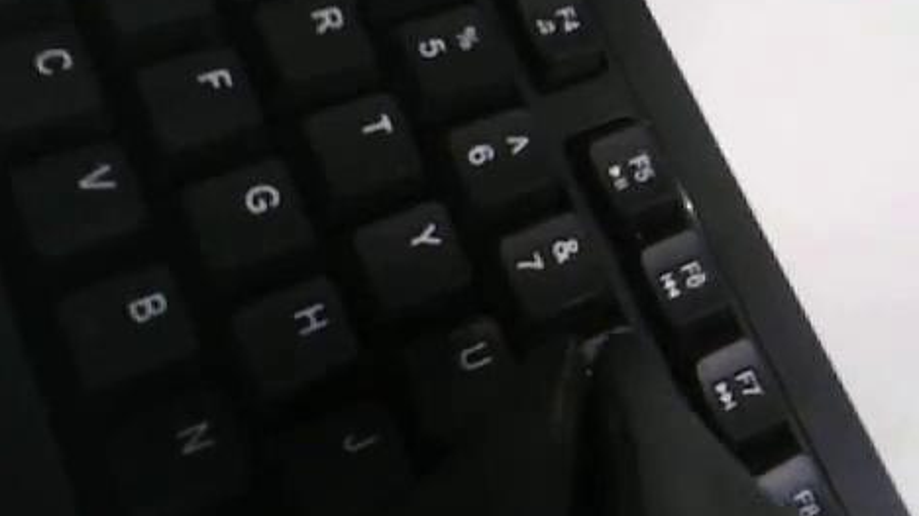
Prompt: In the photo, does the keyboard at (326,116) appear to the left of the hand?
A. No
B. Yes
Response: B

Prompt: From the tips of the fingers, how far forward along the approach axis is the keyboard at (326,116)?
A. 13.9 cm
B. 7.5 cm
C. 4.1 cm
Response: C

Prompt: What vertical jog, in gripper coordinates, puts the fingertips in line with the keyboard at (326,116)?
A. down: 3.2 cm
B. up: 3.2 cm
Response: B

